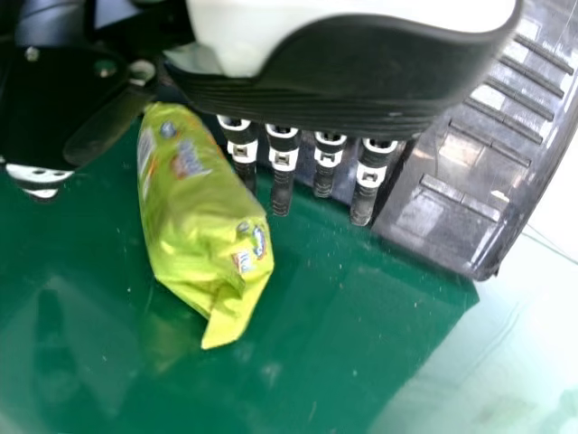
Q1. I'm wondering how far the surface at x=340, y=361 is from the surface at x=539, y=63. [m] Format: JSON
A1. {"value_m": 0.211}

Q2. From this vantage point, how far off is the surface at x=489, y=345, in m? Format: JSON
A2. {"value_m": 0.169}

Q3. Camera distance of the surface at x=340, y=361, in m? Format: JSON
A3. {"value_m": 0.128}

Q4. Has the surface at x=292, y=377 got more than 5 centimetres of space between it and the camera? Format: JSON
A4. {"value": true}

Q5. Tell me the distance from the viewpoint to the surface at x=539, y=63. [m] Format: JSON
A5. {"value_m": 0.168}

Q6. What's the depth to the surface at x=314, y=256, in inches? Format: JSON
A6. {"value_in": 7.7}

